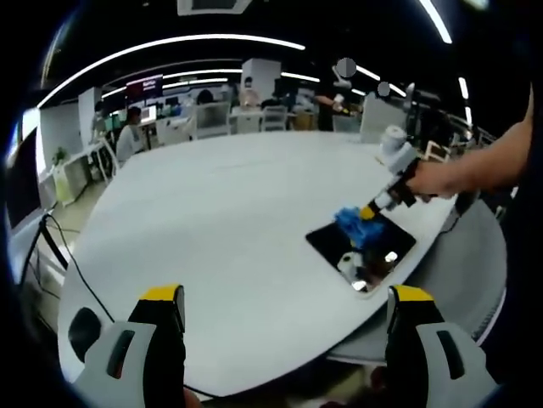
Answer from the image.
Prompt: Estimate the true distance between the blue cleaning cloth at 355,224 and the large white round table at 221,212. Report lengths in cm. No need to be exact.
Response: About 29 centimeters.

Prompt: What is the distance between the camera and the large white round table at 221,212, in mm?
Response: About 398 millimeters.

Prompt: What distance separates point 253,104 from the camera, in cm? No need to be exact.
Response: About 358 centimeters.

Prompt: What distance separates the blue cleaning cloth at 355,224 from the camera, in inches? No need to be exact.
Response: About 14 inches.

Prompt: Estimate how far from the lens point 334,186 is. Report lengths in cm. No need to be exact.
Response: About 54 centimeters.

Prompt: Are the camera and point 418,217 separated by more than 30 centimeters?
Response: Yes.

